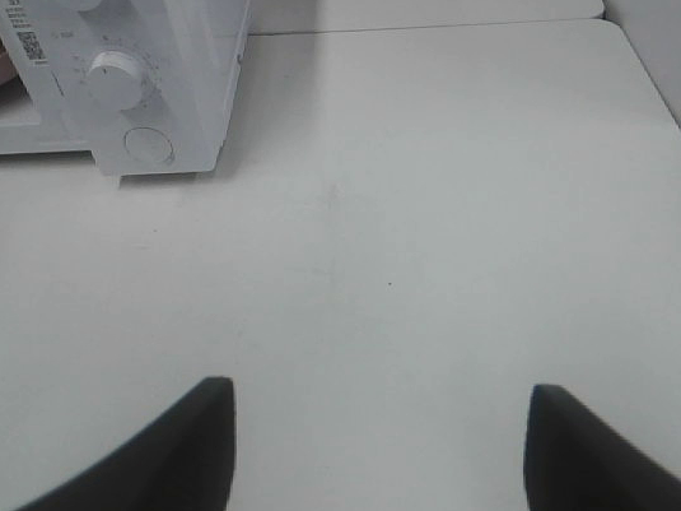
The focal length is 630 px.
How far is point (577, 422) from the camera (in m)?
0.106
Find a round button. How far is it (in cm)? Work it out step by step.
Position in the image: (119, 78)
Opposite edges: (117, 51), (117, 110)
Apparent size = 110 - 51 = 59 px
Actual size ≈ 3.9 cm
Depth = focal length × actual size / apparent size = 630 × 3.9 / 59 = 41.6 cm
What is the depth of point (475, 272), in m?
0.459
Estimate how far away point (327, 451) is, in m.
0.372
